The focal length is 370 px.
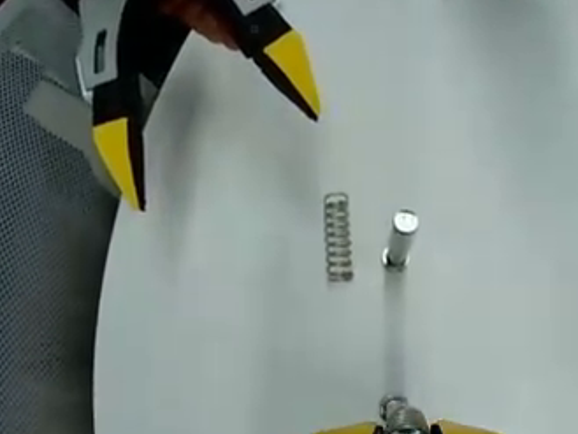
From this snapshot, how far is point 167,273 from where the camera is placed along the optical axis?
0.776 ft

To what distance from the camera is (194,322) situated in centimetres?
22.0

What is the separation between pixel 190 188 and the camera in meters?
0.261

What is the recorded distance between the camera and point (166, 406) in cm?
20.1

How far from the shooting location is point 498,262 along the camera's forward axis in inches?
7.94

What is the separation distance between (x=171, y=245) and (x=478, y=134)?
23.0 cm

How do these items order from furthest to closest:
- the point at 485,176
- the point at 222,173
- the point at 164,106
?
the point at 164,106 → the point at 222,173 → the point at 485,176

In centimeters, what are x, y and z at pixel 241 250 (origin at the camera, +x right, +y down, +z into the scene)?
(-3.0, 2.0, 23.4)

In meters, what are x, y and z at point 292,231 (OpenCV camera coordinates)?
(0.002, 0.009, 0.233)

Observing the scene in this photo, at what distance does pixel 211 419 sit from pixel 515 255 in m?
0.213

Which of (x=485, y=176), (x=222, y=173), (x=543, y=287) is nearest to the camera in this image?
(x=543, y=287)

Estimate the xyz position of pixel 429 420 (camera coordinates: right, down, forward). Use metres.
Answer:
(0.072, 0.112, 0.171)

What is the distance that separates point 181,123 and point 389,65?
173 mm

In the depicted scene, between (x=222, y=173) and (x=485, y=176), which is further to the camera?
(x=222, y=173)

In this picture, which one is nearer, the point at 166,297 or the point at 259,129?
the point at 166,297

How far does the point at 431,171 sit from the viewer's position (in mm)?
236

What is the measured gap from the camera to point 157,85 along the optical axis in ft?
1.049

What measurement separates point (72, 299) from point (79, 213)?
0.070 m

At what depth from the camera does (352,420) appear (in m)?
0.179

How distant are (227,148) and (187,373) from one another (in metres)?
0.155

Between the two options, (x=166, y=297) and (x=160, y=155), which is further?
(x=160, y=155)

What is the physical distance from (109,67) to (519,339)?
0.275 m

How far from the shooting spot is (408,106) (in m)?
0.263
